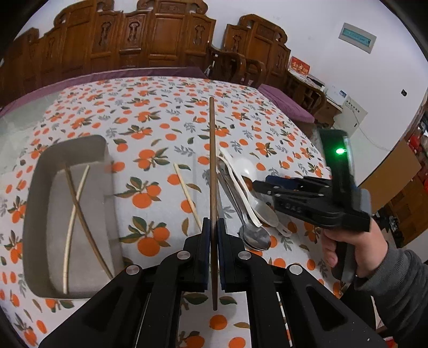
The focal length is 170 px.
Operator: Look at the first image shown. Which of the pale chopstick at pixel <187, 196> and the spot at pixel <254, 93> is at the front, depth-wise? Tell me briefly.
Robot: Going with the pale chopstick at pixel <187, 196>.
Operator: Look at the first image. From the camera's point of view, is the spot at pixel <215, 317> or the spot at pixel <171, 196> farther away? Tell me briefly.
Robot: Farther: the spot at pixel <171, 196>
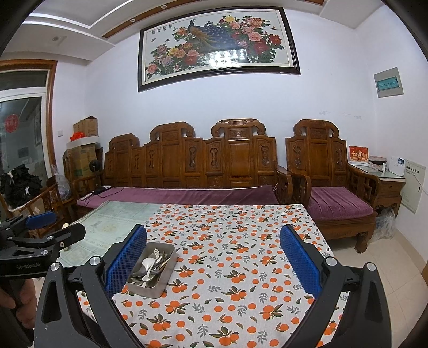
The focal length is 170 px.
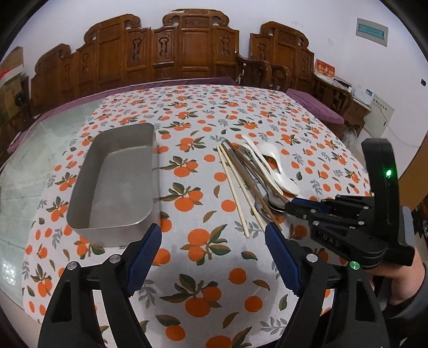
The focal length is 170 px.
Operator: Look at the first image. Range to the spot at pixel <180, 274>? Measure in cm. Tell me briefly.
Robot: Close to 7.0 cm.
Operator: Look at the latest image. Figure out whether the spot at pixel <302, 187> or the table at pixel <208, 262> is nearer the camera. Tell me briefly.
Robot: The table at pixel <208, 262>, I think.
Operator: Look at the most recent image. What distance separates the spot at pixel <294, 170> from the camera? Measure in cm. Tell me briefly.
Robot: Estimated at 30.0 cm.
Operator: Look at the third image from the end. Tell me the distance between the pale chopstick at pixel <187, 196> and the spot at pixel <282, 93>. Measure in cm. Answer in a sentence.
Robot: I'd say 143.5 cm.
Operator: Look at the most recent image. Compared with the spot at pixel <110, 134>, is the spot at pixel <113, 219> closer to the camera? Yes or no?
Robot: Yes
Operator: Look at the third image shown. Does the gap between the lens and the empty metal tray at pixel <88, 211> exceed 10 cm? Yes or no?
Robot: Yes
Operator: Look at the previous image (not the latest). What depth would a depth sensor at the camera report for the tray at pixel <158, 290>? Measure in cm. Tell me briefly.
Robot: Roughly 36.1 cm from the viewpoint.
